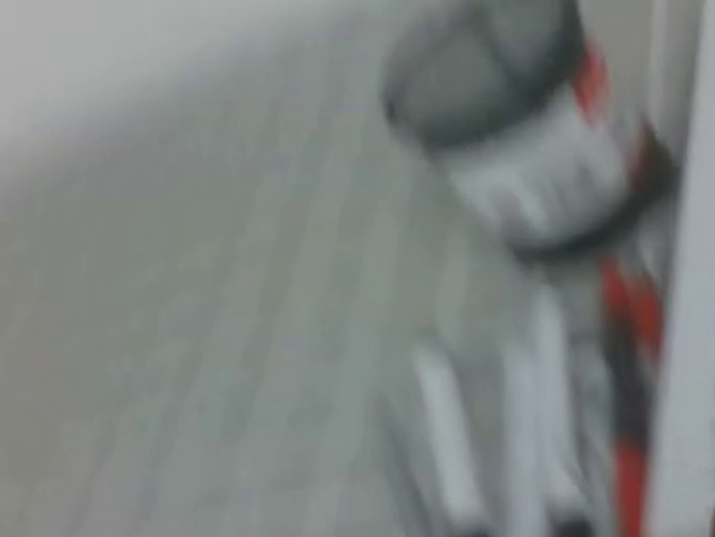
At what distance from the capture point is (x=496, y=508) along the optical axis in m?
0.466

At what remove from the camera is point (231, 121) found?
776 mm

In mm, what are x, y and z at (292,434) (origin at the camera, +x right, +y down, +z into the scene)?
(-29, 74, 566)

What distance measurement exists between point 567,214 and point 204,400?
0.213 metres

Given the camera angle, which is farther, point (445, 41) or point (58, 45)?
point (58, 45)

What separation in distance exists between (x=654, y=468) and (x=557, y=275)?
157 millimetres

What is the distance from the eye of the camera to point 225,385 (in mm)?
618

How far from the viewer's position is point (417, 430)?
520mm

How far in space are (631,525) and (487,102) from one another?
0.162 metres

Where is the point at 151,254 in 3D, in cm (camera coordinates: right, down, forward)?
(-11.9, -0.8, 73.8)

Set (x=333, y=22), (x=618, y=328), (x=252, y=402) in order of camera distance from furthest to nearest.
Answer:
(x=333, y=22), (x=252, y=402), (x=618, y=328)

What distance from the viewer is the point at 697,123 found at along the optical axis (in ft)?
1.466

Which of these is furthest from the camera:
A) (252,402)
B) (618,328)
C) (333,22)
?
(333,22)

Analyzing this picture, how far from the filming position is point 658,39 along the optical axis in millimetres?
575

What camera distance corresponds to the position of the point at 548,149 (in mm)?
489

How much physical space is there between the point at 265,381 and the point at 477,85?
0.195 meters

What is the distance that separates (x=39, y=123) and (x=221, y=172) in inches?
10.01

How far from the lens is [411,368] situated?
0.544 m

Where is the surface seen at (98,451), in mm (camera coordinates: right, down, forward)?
(-134, 94, 651)

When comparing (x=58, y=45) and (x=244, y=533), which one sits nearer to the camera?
(x=244, y=533)

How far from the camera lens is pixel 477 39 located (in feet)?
1.624

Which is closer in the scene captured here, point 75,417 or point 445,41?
point 445,41

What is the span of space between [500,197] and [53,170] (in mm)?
475
